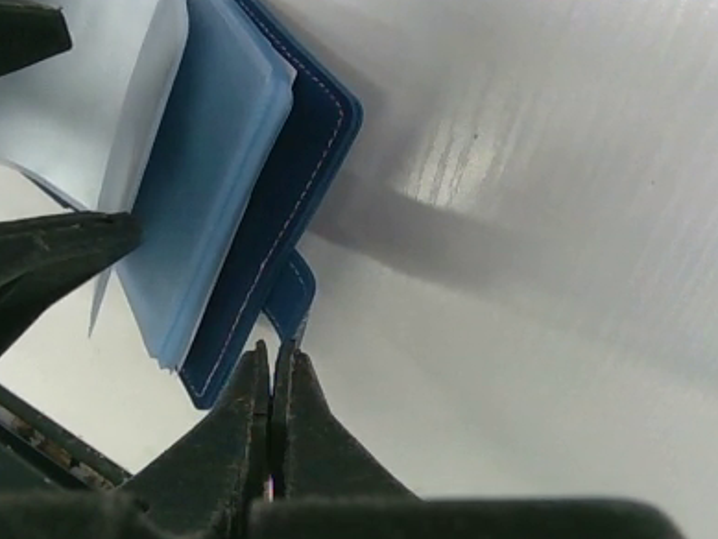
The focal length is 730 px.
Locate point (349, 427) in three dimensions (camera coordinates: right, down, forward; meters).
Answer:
(-0.003, 0.051, 0.233)

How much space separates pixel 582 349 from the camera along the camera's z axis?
0.629 feet

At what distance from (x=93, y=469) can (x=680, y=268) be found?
24.2 cm

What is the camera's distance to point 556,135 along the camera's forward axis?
17.8 centimetres

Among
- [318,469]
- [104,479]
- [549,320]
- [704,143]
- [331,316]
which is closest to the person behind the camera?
[318,469]

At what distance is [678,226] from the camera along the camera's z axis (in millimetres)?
173

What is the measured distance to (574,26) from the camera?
0.169 m

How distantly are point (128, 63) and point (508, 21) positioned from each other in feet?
0.365

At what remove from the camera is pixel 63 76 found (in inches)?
8.45

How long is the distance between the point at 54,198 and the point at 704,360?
204mm

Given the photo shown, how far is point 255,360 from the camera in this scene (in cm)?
13.5

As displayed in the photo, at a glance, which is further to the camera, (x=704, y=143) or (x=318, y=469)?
(x=704, y=143)

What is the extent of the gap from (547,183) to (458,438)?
0.265ft

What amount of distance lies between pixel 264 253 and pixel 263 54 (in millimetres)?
48

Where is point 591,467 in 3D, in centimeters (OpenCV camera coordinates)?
(6.3, 5.4, 20.1)

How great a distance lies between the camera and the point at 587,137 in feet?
0.575

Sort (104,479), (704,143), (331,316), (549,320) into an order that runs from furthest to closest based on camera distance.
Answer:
(104,479)
(331,316)
(549,320)
(704,143)

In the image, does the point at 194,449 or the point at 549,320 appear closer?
the point at 194,449

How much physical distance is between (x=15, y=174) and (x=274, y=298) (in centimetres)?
13.9

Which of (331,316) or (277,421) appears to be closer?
(277,421)

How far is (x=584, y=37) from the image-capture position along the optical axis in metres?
0.169

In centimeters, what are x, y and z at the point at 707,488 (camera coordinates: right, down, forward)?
(8.9, 5.6, 18.9)

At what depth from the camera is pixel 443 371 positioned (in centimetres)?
21.2
